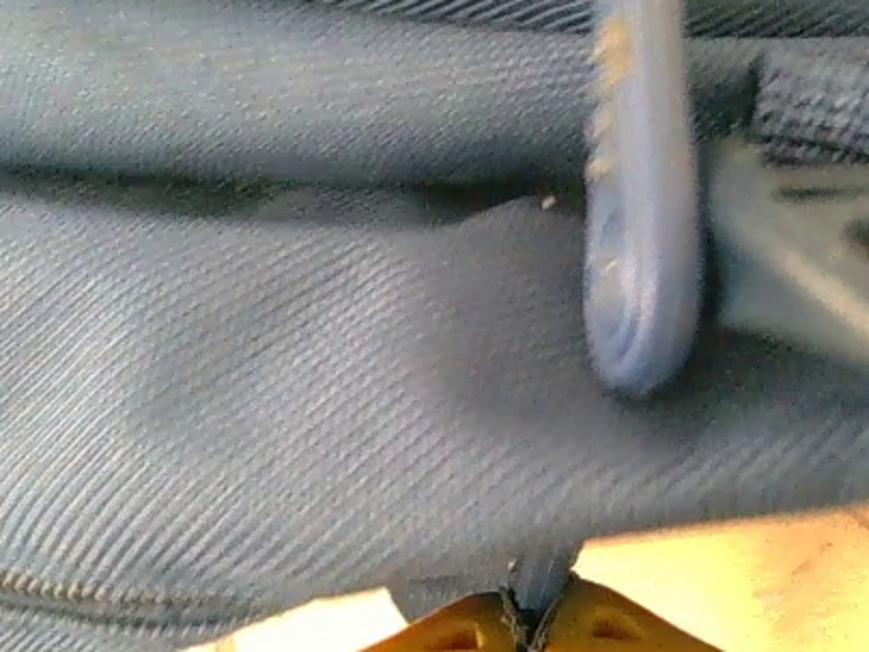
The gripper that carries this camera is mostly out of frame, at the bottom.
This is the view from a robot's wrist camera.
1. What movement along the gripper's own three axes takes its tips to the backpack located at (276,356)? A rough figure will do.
left: 24 millimetres / up: 39 millimetres / back: 3 millimetres
